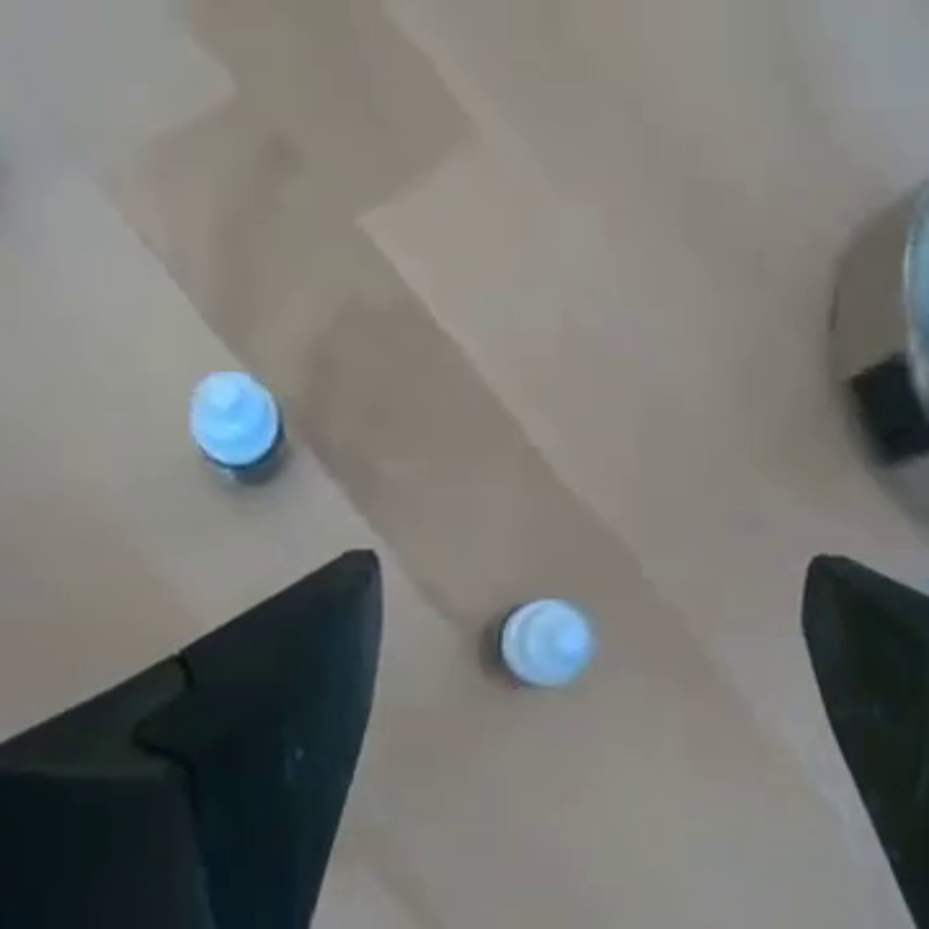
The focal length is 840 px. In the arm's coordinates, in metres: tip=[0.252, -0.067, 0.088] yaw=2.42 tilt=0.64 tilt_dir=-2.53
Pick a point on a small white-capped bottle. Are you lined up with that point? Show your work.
Small white-capped bottle: at (545, 641)
Where the gripper would land, going straight down: (505, 637)
Error right in the image ≈ 0.007 m
Error up in the image ≈ 0.000 m
Image right, in the arm's axes = (cos(yaw), sin(yaw)) = (cos(2.42), sin(2.42)) = (-0.751, 0.661)
Image up, in the arm's axes = (-sin(yaw), cos(yaw)) = (-0.661, -0.751)
Move = error right × image right + error up × image up = 0.007 × (-0.751, 0.661) + 0.000 × (-0.661, -0.751) = (-0.005, 0.005) m
Target = tip + move = (0.252, -0.067) + (-0.005, 0.005) = (0.247, -0.062) m
Length of the move = √((-0.005)² + 0.005²) = 0.007 m
Lined up (within 0.02 m)? 0.007 < 0.02, so yes
